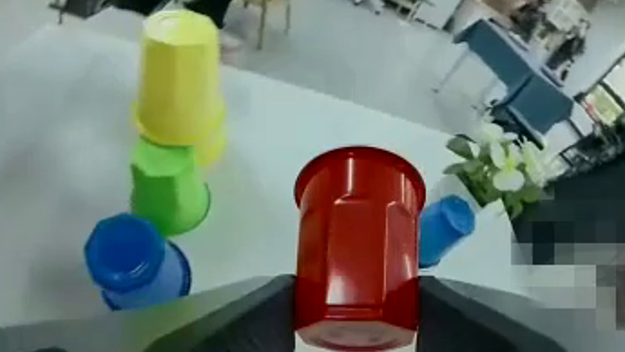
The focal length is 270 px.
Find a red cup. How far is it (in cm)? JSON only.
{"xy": [359, 198], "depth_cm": 10.9}
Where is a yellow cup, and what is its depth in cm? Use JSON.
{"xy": [178, 98], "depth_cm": 16.2}
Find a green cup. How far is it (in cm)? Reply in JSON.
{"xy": [169, 195], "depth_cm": 17.8}
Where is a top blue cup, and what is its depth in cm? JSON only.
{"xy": [448, 220], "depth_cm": 26.3}
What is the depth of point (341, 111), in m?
0.424
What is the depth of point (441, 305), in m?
0.079
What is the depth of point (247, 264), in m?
0.227
